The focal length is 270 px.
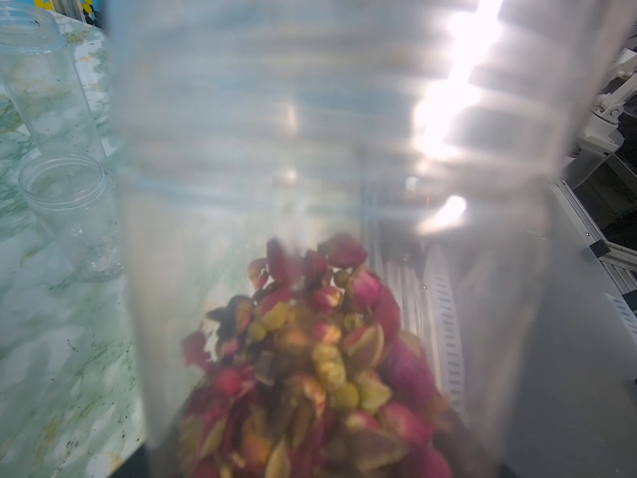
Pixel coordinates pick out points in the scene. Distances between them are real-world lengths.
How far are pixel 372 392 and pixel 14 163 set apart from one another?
0.484 metres

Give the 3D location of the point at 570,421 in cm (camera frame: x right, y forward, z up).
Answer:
(32.3, 37.0, -22.0)

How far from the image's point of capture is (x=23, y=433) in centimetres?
20.7

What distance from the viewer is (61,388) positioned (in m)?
0.228

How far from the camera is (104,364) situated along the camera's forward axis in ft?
0.804

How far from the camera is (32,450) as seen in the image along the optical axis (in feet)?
0.670

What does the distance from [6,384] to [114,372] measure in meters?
0.075

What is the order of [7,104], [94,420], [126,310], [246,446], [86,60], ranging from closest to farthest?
[246,446] → [94,420] → [126,310] → [7,104] → [86,60]

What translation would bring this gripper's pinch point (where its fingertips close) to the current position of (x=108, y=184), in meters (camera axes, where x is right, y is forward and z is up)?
(-0.183, 0.129, 0.091)

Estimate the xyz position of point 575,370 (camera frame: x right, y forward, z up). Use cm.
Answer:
(38.5, 42.7, -18.4)

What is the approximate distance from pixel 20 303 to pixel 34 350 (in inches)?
1.96

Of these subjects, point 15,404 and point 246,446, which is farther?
point 15,404

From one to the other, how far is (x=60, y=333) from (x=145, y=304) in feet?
0.242

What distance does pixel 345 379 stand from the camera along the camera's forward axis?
0.666 ft

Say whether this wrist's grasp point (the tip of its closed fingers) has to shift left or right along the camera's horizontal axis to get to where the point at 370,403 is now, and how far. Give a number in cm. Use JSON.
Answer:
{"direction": "right", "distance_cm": 1.8}

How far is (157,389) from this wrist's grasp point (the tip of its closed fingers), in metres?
0.200

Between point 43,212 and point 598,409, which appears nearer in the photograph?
point 43,212

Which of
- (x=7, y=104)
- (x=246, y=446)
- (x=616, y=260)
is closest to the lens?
(x=246, y=446)

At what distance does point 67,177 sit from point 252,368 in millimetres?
213

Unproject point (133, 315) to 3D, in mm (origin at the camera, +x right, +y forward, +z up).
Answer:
(-191, 272, -73)

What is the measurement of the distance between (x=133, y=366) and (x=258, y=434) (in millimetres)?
243

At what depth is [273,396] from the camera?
0.196m

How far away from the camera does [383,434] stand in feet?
0.217

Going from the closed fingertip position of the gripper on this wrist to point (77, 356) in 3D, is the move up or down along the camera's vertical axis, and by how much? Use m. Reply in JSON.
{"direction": "down", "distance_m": 0.055}

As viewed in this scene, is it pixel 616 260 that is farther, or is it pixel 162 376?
pixel 616 260

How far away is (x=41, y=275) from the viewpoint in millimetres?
266

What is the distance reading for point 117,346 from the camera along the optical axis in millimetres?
255
